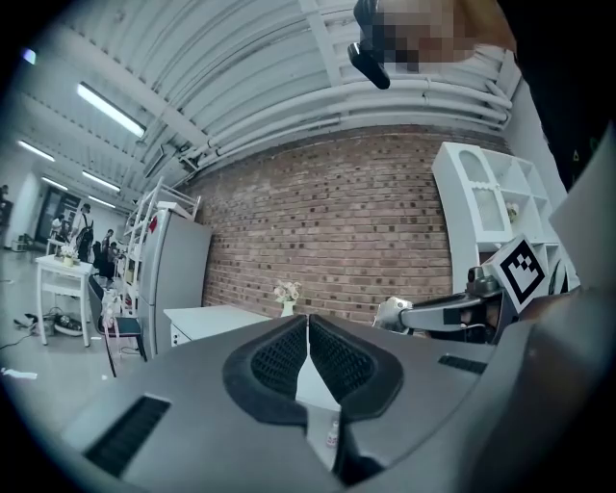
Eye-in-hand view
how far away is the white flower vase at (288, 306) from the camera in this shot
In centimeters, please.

~81.1 cm

